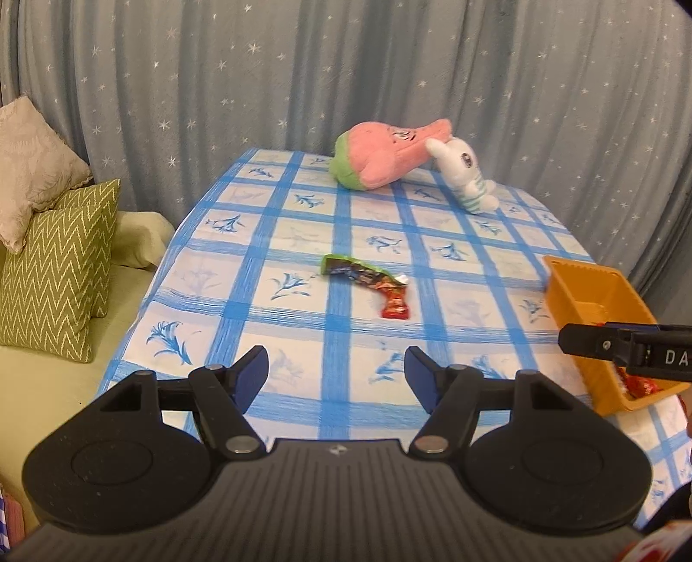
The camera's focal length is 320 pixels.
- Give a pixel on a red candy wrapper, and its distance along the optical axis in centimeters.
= (395, 303), 37.0 centimetres
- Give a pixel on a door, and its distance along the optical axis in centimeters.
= No door in view
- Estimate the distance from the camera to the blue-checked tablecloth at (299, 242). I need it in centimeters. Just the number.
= 45.6
